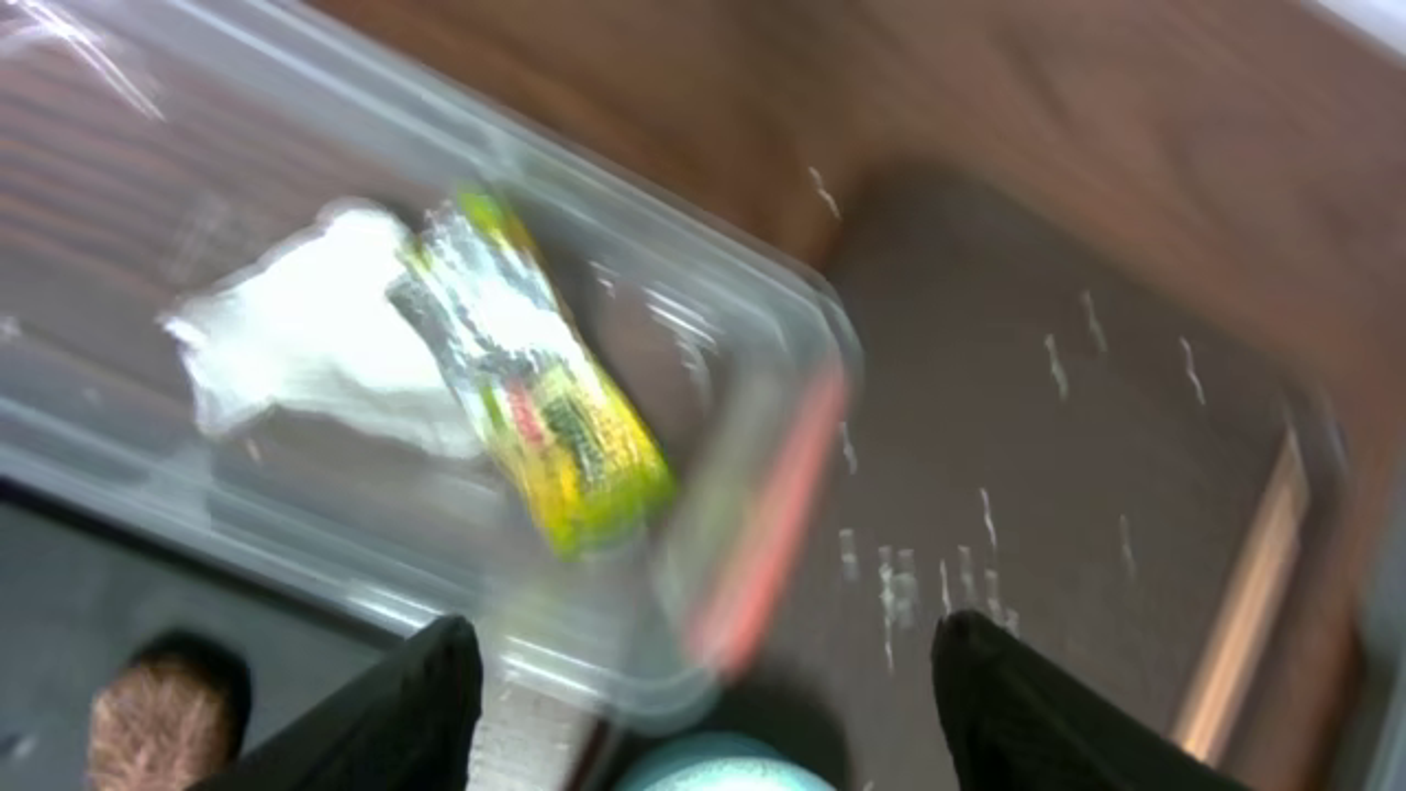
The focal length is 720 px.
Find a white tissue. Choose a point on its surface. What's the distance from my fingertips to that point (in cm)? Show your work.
Where the fingertips would meet: pixel (700, 648), depth ≈ 9.5 cm
White tissue: pixel (299, 343), depth ≈ 25.7 cm
Forward = object depth - fingertip depth = 25.7 - 9.5 = 16.2 cm
Right of the fingertips ≈ -14.7 cm
Down from the fingertips ≈ -5.3 cm
Total distance = sqrt(forward^2 + right^2 + down^2) = sqrt(16.2^2 + (-14.7)^2 + (-5.3)^2) = 22.5 cm
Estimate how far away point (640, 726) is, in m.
0.295
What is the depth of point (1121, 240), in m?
0.346
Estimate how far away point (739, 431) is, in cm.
29.8
